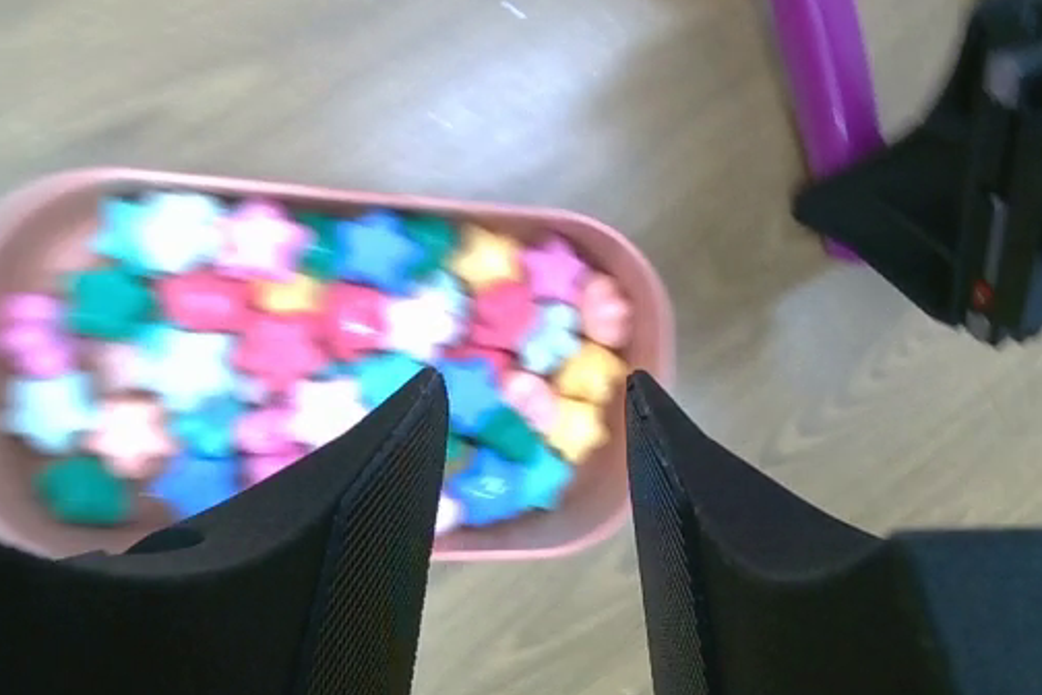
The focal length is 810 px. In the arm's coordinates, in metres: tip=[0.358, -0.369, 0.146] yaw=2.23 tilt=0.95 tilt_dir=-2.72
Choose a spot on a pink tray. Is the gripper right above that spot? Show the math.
Pink tray: pixel (34, 232)
Where the gripper would land: (441, 359)
Offset right in the picture ≈ -0.110 m
Offset up in the picture ≈ 0.036 m
Picture right, in the arm's axes = (cos(yaw), sin(yaw)) = (cos(2.23), sin(2.23)) = (-0.612, 0.790)
Picture up, in the arm's axes = (-sin(yaw), cos(yaw)) = (-0.790, -0.612)
Move = offset right × picture right + offset up × picture up = -0.110 × (-0.612, 0.790) + 0.036 × (-0.790, -0.612) = (0.039, -0.109) m
Goal = tip + move = (0.358, -0.369) + (0.039, -0.109) = (0.397, -0.478) m
Distance to move = √(0.039² + (-0.109)²) = 0.116 m
Lined up (within 0.02 m)? 0.116 ≥ 0.02, so no
